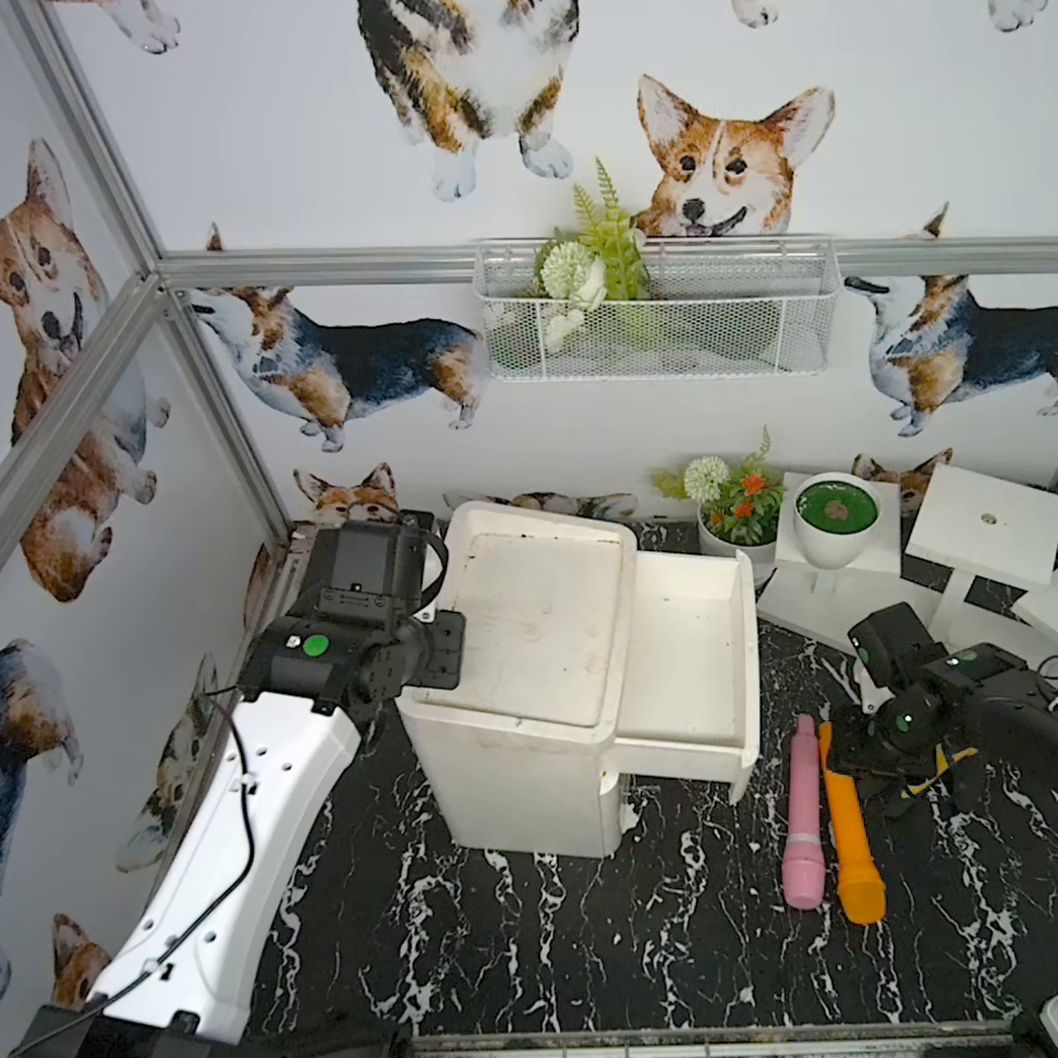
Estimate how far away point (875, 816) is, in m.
0.937
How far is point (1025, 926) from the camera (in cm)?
85.8
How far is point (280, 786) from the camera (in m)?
0.458
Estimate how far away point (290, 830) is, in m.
0.463
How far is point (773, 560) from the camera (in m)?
0.990
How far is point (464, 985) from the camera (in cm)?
82.6
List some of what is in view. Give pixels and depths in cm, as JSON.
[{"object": "white cup green inside", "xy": [835, 515], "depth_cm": 92.6}]
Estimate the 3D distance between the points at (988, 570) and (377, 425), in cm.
81.1
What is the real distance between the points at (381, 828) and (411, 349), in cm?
59.3
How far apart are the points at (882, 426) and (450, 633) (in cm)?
72.0
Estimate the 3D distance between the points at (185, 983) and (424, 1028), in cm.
46.5
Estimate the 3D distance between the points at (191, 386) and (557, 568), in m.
0.559
